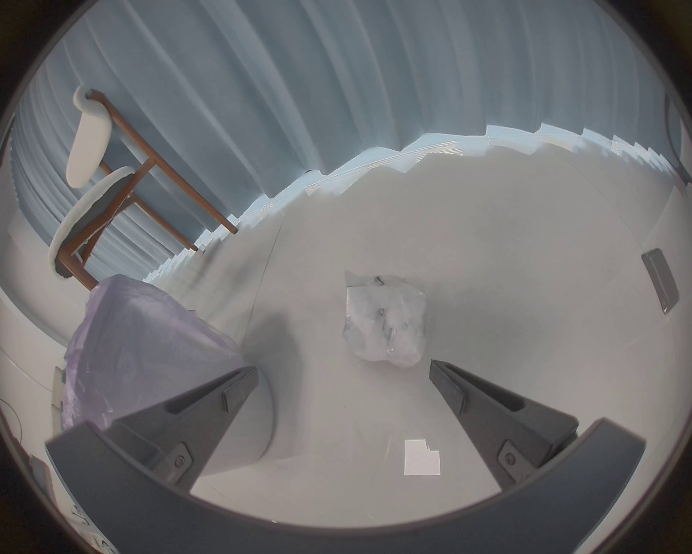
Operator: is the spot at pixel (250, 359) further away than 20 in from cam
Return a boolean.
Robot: false
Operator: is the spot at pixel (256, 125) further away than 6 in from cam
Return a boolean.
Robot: true
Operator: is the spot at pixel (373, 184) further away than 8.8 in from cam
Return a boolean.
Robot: true
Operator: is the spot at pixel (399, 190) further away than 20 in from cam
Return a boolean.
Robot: false
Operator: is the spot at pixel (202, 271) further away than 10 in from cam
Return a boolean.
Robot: true
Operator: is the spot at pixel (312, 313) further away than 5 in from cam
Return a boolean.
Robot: true
